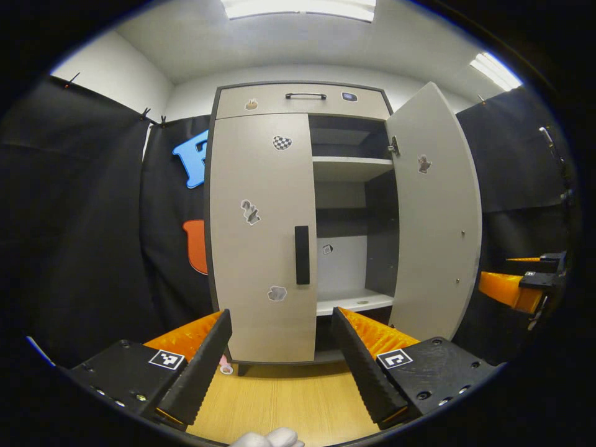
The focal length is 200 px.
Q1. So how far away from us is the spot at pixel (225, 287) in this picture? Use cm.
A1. 42.6 cm

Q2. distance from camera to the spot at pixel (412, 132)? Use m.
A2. 0.361 m

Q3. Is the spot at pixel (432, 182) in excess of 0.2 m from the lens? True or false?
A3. true

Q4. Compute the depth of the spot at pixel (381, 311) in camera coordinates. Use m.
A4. 0.529 m

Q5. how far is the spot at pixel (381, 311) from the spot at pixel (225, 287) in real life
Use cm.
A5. 47.0 cm

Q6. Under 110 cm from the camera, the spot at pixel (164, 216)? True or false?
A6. true

